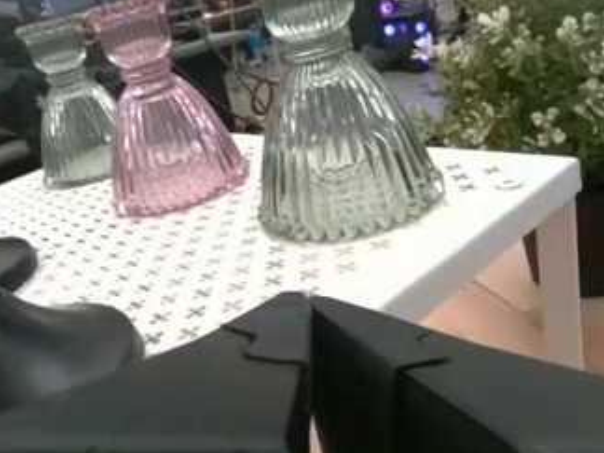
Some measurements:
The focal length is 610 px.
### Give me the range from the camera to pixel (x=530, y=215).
Estimated at 0.207 meters.

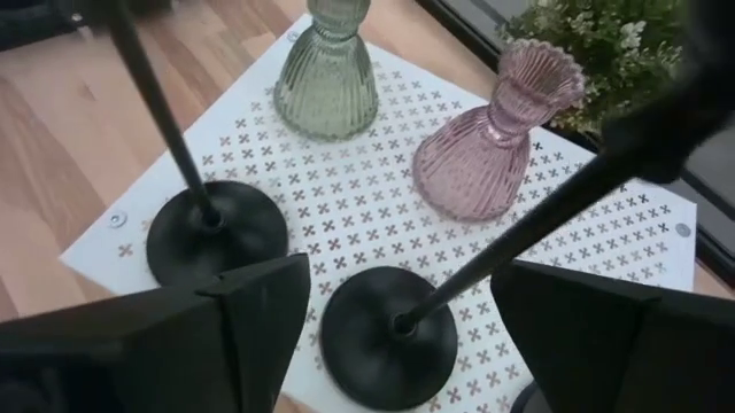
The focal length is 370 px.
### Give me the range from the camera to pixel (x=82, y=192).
Estimated at 0.348 meters.

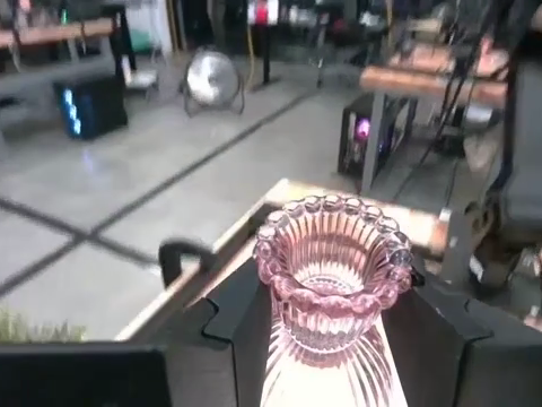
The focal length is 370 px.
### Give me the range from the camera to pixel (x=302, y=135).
Estimated at 3.388 meters.

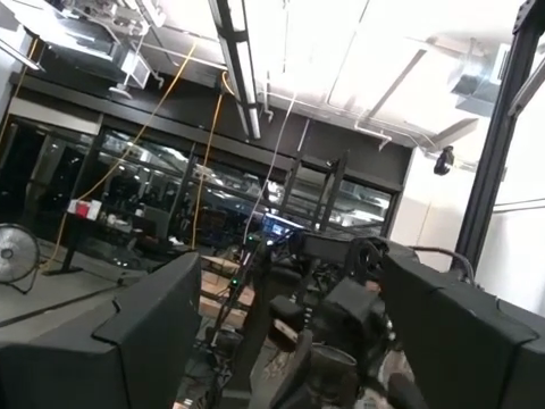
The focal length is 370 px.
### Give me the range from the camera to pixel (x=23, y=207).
Estimated at 4.157 meters.

